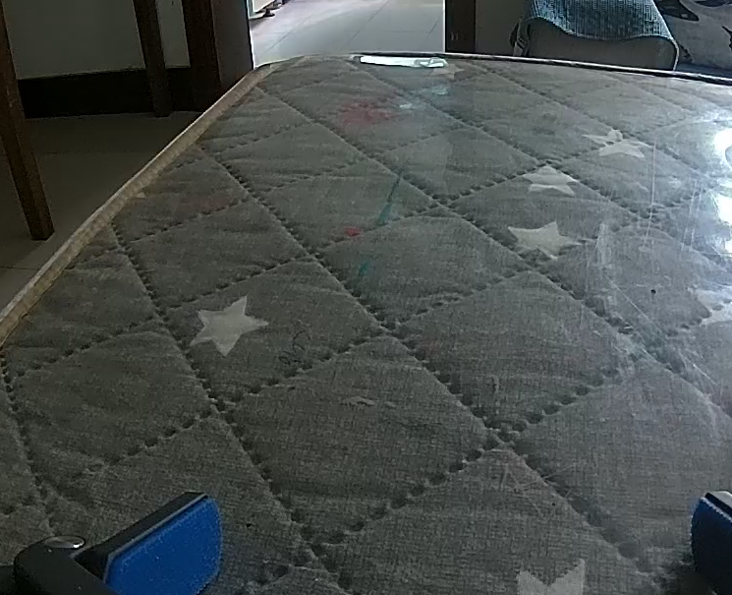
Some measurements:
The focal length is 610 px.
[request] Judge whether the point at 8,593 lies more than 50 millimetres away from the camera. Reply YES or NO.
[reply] YES.
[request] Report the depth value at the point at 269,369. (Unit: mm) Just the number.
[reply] 190
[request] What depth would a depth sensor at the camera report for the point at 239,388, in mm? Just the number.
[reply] 185
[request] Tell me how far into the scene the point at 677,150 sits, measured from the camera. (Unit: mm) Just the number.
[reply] 272
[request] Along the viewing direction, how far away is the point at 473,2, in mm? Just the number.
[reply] 1205
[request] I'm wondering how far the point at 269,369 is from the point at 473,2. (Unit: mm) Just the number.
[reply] 1223
